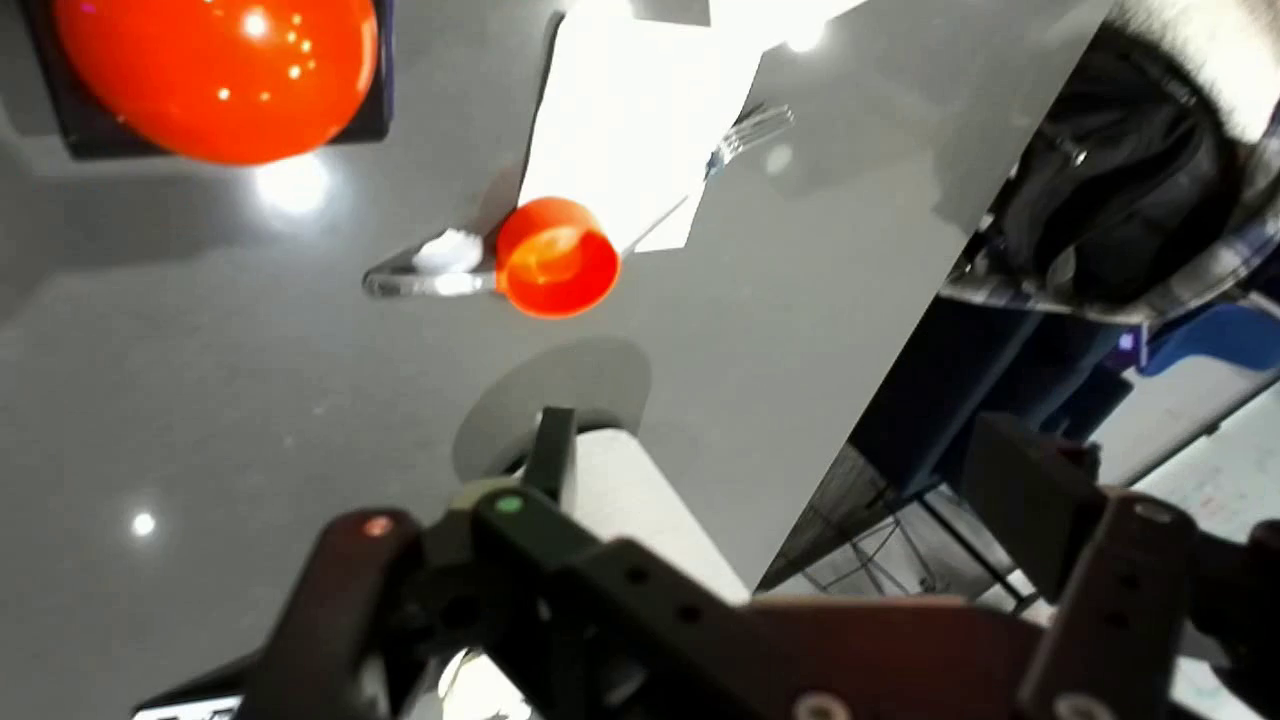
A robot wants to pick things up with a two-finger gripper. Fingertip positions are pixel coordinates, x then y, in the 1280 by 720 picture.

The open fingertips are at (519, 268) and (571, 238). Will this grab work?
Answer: No

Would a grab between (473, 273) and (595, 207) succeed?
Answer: Yes

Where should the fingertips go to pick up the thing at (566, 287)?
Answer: [[485, 290], [604, 217]]

